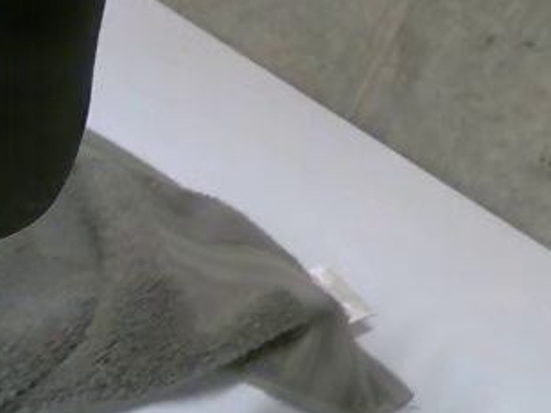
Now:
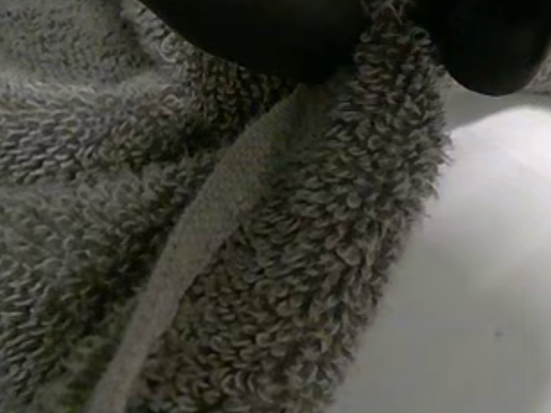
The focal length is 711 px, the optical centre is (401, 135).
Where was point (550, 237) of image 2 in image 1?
out of view
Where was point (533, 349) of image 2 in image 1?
out of view
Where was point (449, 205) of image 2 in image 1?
out of view
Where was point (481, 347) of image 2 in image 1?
out of view
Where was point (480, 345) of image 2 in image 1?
out of view
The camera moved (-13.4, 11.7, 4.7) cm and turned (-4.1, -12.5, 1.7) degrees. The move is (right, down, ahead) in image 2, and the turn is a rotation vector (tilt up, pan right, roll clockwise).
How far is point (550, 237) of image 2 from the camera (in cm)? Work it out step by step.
Same point in image 1: out of view, so can't triangulate
Estimated depth ≈ 20.1 cm
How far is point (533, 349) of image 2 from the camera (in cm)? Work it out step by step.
Same point in image 1: out of view, so can't triangulate
Estimated depth ≈ 16.0 cm
